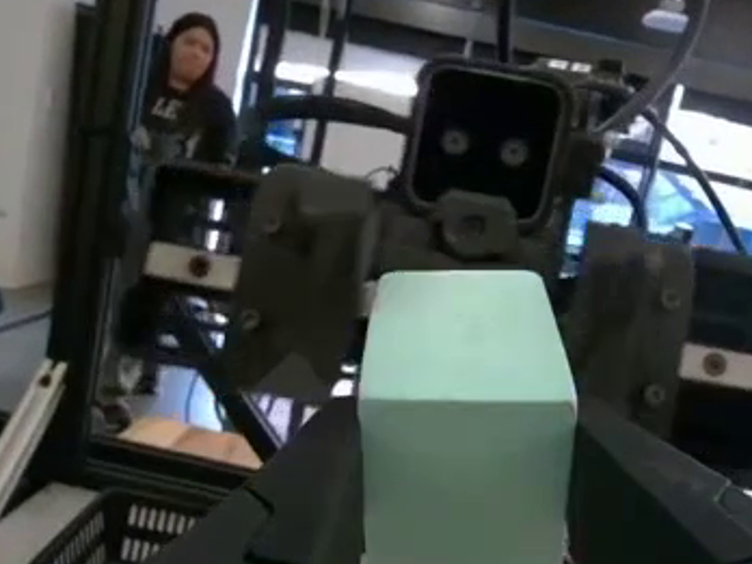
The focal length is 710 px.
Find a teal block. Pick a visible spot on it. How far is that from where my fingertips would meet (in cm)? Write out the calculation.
Where the fingertips would meet: at (478, 436), depth ≈ 10.9 cm
Teal block: at (465, 385), depth ≈ 9.3 cm
Ahead = object depth - fingertip depth = 9.3 - 10.9 = -1.6 cm
Right of the fingertips ≈ -0.3 cm
Down from the fingertips ≈ -0.9 cm
Total distance = sqrt(ahead^2 + right^2 + down^2) = sqrt((-1.6)^2 + (-0.3)^2 + (-0.9)^2) = 1.9 cm
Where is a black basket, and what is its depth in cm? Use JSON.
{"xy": [128, 524], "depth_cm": 49.7}
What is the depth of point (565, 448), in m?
0.096
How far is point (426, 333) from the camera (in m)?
0.103
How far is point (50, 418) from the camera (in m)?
0.561
